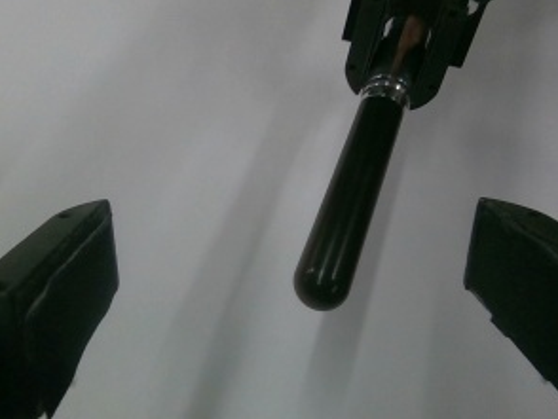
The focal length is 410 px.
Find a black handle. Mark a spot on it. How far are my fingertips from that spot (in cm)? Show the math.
Where the fingertips would meet: at (284, 218), depth: about 11.4 cm
Black handle: at (327, 262), depth: about 11.3 cm
Forward = object depth - fingertip depth = 11.3 - 11.4 = -0.1 cm
Right of the fingertips: about 1.2 cm
Down from the fingertips: about 1.2 cm
Total distance = sqrt(forward^2 + right^2 + down^2) = sqrt((-0.1)^2 + 1.2^2 + 1.2^2) = 1.7 cm
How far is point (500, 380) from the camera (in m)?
0.166
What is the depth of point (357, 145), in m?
0.138
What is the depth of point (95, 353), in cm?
16.9
